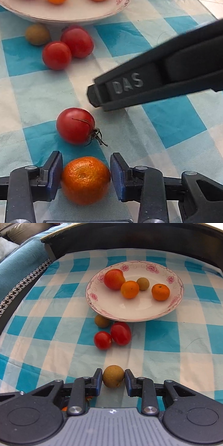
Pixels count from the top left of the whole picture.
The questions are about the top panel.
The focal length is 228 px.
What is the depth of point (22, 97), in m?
0.196
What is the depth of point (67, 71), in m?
0.222
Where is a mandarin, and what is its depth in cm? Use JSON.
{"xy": [86, 180], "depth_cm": 12.8}
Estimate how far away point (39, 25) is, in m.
0.223
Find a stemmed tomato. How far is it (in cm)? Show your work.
Position in the image: (76, 125)
Opposite edges: (80, 144), (82, 109)
Size in pixels = √((82 - 80)² + (144 - 109)²) = 35 px
Actual size ≈ 2.7 cm
Distance from the camera = focal length × actual size / size in pixels = 228 × 2.7 / 35 = 17.6 cm
